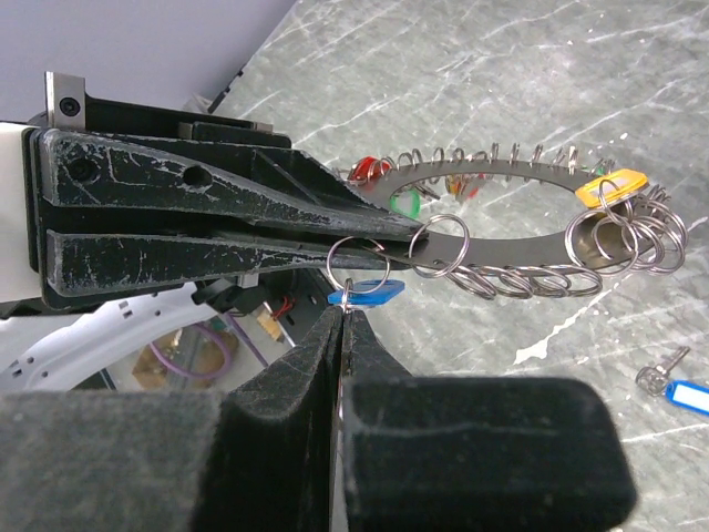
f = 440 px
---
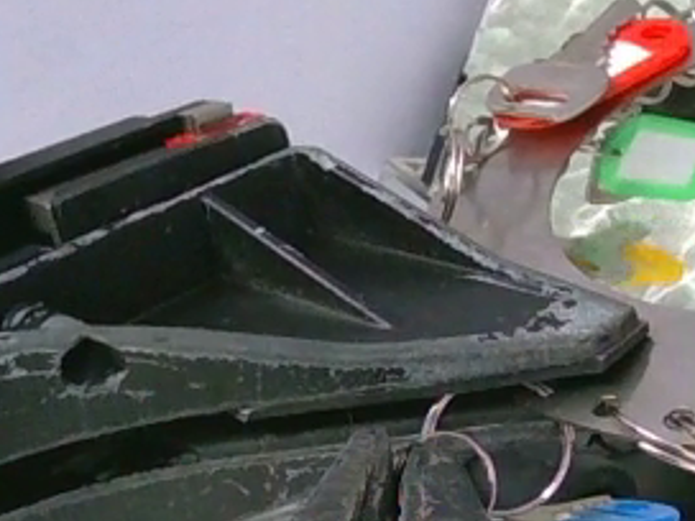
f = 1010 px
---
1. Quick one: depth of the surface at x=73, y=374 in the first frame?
16 inches
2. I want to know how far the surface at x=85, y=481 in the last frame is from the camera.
6 inches
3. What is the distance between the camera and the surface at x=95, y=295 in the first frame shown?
6 inches
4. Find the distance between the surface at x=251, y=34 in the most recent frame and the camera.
23 inches
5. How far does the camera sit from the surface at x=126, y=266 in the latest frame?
7 inches
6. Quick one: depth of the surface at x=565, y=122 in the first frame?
17 inches
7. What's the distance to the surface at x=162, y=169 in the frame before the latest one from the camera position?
5 inches
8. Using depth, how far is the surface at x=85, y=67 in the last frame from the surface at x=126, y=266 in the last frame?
15 inches
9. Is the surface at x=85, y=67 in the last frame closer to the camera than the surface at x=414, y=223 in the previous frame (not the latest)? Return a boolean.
false
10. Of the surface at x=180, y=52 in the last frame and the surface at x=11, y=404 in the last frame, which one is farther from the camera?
the surface at x=180, y=52 in the last frame
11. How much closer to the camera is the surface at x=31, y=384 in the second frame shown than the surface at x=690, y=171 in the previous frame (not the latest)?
9 inches
